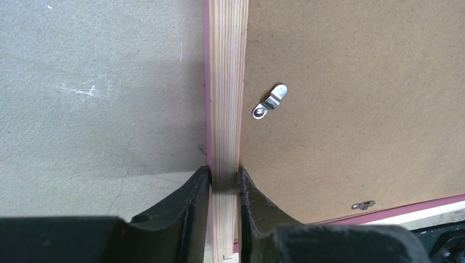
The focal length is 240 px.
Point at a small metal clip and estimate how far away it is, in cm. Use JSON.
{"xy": [268, 105], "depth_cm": 13.9}
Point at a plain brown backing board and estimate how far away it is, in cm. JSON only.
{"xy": [359, 141], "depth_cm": 17.5}
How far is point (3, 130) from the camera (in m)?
0.110
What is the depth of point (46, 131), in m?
0.115
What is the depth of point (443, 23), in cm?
13.8
